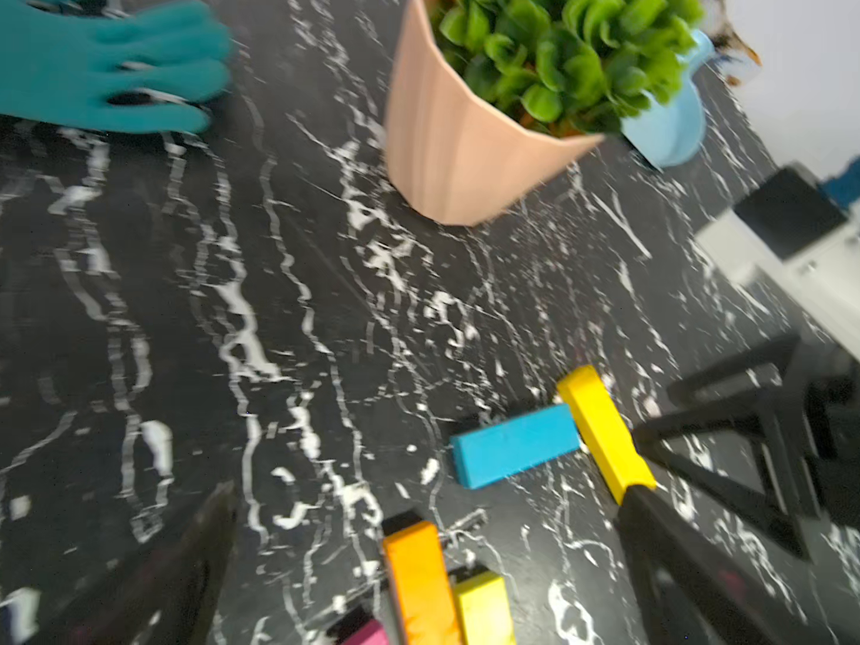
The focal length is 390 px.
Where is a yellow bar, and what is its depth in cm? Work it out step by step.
Pixel: (603, 430)
Opposite edges: (586, 444), (624, 424)
Size in the image = sqrt((624 - 586)^2 + (444 - 424)^2) = 43 px
Actual size: about 3.2 cm
Depth = focal length * actual size / size in the image = 390 * 3.2 / 43 = 29.0 cm
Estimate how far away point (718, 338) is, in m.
0.382
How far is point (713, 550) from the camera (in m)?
0.070
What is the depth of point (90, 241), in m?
0.218
